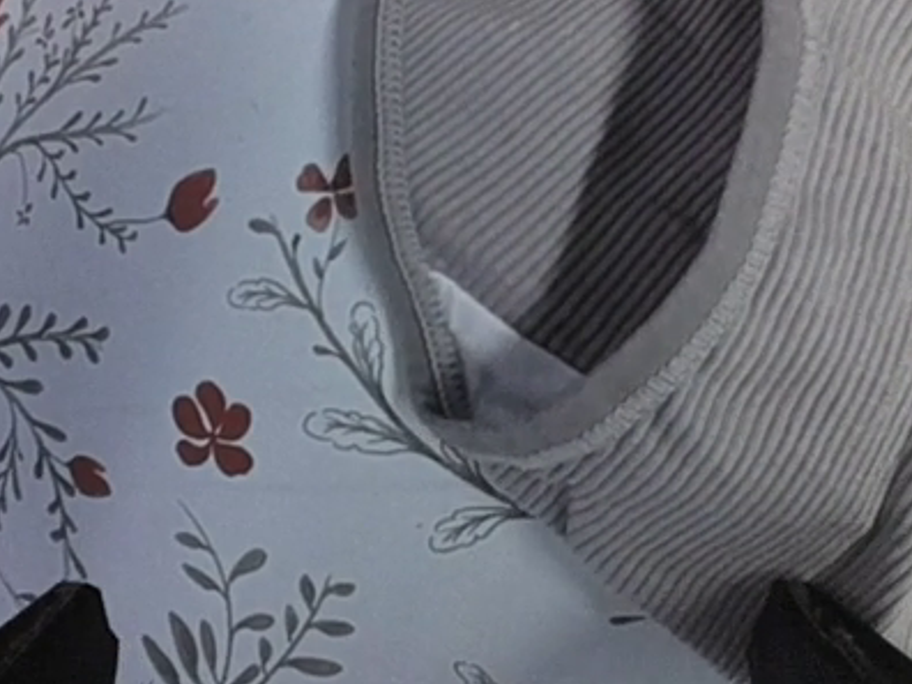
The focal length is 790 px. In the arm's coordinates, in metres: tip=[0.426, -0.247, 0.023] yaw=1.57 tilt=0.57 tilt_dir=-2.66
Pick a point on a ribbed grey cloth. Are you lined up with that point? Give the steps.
Ribbed grey cloth: pixel (768, 3)
Spot straight below the gripper: (471, 583)
Gap right in the image ≈ 0.042 m
Gap up in the image ≈ 0.079 m
Image right, in the arm's axes = (cos(yaw), sin(yaw)) = (cos(1.57), sin(1.57)) = (0.001, 1.000)
Image up, in the arm's axes = (-sin(yaw), cos(yaw)) = (-1.000, 0.001)
Move = gap right * image right + gap up * image up = 0.042 * (0.001, 1.000) + 0.079 * (-1.000, 0.001) = (-0.079, 0.042) m
New position = tip + move = (0.426, -0.247) + (-0.079, 0.042) = (0.347, -0.205) m
Length of the move = sqrt((-0.079)^2 + 0.042^2) = 0.089 m
Lined up (within 0.02 m)? 0.089 >= 0.02, so no
